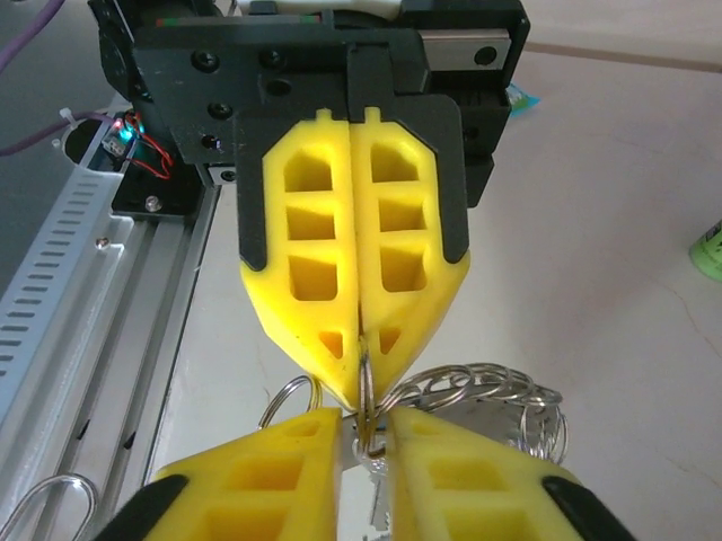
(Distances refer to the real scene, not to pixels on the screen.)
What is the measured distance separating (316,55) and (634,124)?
56.8 centimetres

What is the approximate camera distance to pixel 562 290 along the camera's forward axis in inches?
14.75

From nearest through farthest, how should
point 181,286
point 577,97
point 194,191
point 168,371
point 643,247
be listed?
point 168,371 < point 181,286 < point 194,191 < point 643,247 < point 577,97

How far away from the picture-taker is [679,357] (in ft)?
1.139

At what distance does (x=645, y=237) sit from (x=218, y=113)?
43.7cm

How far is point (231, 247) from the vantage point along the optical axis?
1.196 feet

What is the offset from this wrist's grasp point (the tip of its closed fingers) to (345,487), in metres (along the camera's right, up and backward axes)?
(-0.009, -0.098, -0.174)

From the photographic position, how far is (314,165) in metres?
0.101

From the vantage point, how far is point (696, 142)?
1.738 feet

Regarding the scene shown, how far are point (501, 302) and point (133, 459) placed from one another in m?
0.284

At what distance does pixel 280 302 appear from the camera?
0.093 m

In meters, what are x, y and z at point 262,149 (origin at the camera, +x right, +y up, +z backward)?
(-0.021, 0.027, -0.098)

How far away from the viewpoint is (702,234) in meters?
0.434

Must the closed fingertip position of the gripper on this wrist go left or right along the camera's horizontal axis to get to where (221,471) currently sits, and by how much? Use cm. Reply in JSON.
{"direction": "left", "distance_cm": 2.2}

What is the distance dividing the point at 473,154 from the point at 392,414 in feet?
0.311

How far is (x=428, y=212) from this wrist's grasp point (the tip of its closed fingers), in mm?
49

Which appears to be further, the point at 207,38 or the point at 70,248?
the point at 70,248

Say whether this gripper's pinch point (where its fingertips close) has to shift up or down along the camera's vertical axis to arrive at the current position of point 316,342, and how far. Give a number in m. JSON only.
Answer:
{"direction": "up", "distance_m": 0.019}

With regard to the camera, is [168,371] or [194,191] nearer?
[168,371]

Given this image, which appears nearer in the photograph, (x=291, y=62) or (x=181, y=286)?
(x=291, y=62)

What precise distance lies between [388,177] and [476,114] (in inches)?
1.76

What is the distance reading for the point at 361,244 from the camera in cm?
9.6

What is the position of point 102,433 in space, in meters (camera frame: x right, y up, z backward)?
(-0.159, -0.101, -0.271)

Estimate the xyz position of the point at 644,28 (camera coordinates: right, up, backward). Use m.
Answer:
(0.421, 0.357, -0.647)

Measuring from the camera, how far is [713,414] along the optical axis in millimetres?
322

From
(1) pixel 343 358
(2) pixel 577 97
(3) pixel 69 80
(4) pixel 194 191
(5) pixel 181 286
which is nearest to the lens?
(1) pixel 343 358

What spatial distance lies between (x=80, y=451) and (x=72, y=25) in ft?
1.707
